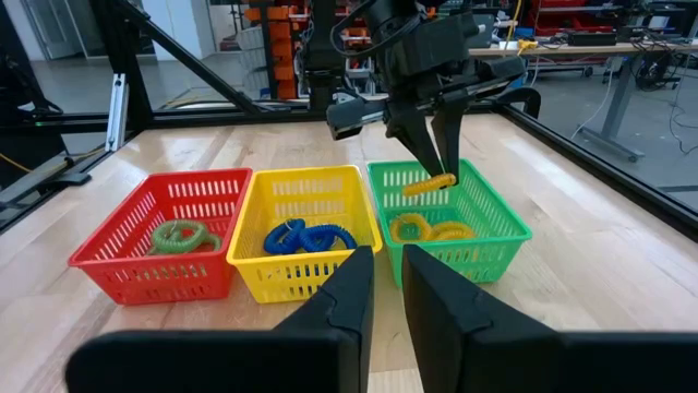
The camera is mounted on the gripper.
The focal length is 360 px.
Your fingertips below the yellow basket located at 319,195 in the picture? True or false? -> true
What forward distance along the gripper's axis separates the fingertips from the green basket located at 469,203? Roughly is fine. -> about 24 cm
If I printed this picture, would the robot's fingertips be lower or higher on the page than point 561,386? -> higher
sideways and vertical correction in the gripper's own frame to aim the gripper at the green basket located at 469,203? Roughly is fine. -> right: 11 cm and down: 7 cm
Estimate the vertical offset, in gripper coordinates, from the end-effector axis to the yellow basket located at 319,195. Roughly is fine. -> down: 7 cm
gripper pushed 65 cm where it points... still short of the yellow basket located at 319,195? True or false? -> false
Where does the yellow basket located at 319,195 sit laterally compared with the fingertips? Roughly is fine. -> left: 5 cm
